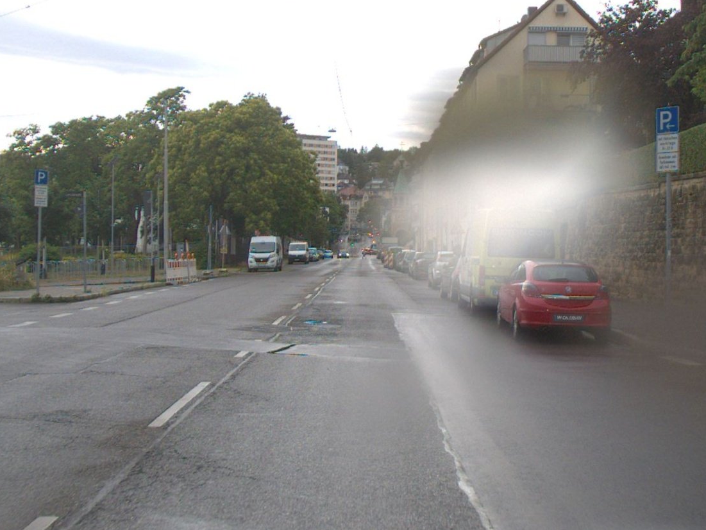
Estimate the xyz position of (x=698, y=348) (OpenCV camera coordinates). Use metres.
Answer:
(5.38, 1.23, 15.93)

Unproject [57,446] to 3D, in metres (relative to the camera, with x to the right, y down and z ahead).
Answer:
(-2.25, 1.32, 8.02)

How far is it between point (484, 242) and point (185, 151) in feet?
192

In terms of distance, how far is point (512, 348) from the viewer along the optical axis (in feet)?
54.4

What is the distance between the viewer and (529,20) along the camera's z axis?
67.7 metres

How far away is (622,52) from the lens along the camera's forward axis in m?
32.6

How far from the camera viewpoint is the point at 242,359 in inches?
560

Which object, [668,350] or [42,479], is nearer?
[42,479]

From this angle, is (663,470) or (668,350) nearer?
(663,470)

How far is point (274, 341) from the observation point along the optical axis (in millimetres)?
17203

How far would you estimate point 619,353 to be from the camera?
16.0 m

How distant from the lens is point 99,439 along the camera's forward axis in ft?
27.4

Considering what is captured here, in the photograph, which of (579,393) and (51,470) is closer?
(51,470)

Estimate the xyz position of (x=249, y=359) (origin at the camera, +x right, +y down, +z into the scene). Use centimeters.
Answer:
(-140, 121, 1420)

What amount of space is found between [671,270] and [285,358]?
14158 mm

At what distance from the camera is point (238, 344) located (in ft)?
54.3

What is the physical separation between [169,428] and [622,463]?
3766 mm

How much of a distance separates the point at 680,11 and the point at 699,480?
96.8ft

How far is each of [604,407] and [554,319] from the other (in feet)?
26.5

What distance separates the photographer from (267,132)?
79.4 meters

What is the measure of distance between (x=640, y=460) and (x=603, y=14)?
28.4 m

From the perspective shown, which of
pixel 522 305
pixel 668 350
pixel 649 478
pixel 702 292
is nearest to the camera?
pixel 649 478

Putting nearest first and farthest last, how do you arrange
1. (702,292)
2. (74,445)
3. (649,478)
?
1. (649,478)
2. (74,445)
3. (702,292)
